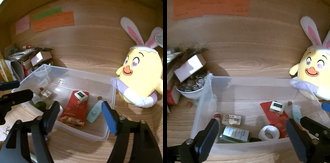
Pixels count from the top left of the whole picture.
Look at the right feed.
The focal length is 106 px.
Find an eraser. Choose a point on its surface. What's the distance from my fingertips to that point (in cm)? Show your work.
Where the fingertips would meet: pixel (252, 119), depth ≈ 13.1 cm
Eraser: pixel (231, 119), depth ≈ 22.2 cm
Forward = object depth − fingertip depth = 22.2 − 13.1 = 9.1 cm
Right of the fingertips ≈ -4.6 cm
Down from the fingertips ≈ 2.5 cm
Distance = √(forward² + right² + down²) = √(9.1² + (-4.6)² + 2.5²) = 10.5 cm
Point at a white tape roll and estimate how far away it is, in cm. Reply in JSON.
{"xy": [269, 133], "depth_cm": 20.8}
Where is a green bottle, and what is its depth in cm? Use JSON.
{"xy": [235, 134], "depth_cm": 16.8}
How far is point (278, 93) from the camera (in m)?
0.295
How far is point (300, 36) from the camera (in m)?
0.302
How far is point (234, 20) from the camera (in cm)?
23.1
